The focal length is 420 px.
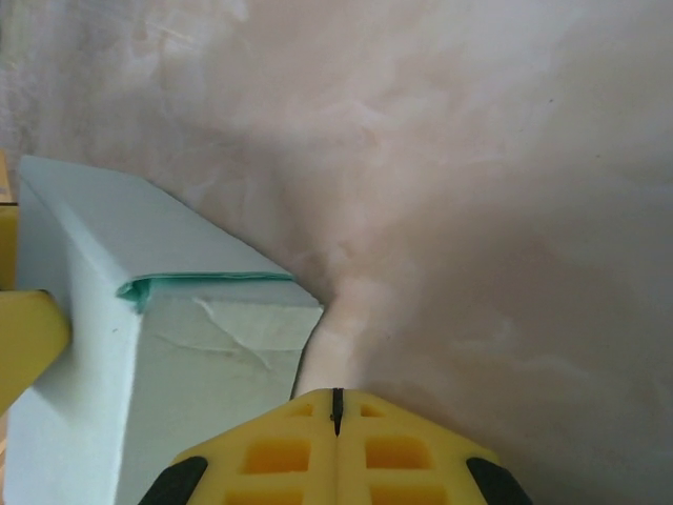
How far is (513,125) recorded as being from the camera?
2.83 inches

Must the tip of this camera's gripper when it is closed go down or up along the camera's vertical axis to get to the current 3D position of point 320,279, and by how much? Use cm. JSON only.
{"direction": "up", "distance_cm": 3.0}

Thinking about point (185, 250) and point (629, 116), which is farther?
point (185, 250)

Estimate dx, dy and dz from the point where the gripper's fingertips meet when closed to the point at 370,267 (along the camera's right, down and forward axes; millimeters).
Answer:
(7, -33, 0)

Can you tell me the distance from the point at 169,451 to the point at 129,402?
0.02 meters

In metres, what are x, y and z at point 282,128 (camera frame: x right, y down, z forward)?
(-0.015, -0.035, 0.112)

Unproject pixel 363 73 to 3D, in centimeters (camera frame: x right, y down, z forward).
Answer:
(0.6, -4.2, 9.4)

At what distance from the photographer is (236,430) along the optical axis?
0.236 feet

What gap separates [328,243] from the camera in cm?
10.2

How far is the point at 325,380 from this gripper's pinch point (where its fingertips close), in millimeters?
12

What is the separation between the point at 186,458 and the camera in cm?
6.3

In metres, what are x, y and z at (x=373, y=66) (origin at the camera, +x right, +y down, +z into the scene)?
(0.008, -0.042, 0.092)

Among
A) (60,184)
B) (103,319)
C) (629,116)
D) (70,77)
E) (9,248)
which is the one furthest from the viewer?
(70,77)

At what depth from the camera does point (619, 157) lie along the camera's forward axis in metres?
0.06

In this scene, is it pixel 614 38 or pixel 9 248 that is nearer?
pixel 614 38

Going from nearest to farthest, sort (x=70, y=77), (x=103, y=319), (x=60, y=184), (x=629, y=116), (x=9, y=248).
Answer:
(x=629, y=116), (x=103, y=319), (x=60, y=184), (x=9, y=248), (x=70, y=77)

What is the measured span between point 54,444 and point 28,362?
0.04 meters

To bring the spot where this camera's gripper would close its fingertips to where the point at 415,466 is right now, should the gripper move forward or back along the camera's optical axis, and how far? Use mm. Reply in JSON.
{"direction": "back", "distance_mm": 23}

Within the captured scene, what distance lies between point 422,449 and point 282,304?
42 mm

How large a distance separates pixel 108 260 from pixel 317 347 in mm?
52

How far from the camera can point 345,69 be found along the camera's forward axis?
0.319 feet

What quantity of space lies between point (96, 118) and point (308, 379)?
182 millimetres

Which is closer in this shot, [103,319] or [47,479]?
[103,319]

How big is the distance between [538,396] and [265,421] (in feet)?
0.16

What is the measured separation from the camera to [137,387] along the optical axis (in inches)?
3.23

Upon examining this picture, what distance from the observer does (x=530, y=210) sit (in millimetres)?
70

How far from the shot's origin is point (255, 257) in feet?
0.36
